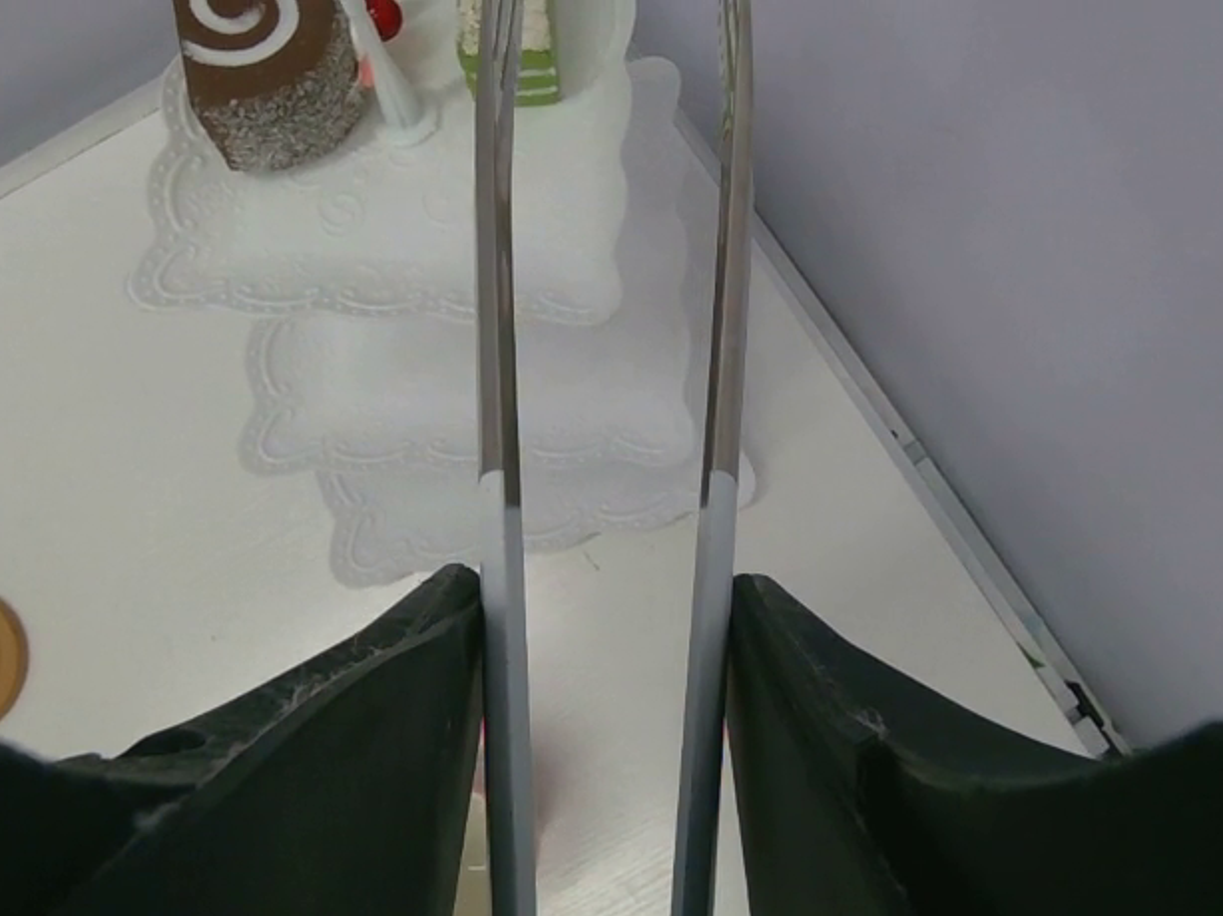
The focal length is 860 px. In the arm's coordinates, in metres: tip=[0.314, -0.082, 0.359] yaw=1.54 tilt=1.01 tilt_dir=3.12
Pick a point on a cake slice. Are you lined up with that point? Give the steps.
Cake slice: pixel (540, 80)
Where the gripper would land if lowered vertically: (625, 586)
Offset right in the picture ≈ -0.024 m
Offset up in the picture ≈ 0.151 m
Picture right, in the arm's axes = (cos(yaw), sin(yaw)) = (cos(1.54), sin(1.54)) = (0.031, 1.000)
Picture up, in the arm's axes = (-sin(yaw), cos(yaw)) = (-1.000, 0.031)
Move = offset right · picture right + offset up · picture up = -0.024 · (0.031, 1.000) + 0.151 · (-1.000, 0.031) = (-0.152, -0.019) m
Target = tip + move = (0.314, -0.082) + (-0.152, -0.019) = (0.162, -0.101) m
Distance to move = √((-0.152)² + (-0.019)²) = 0.153 m
Lined up (within 0.02 m)? 0.153 ≥ 0.02, so no
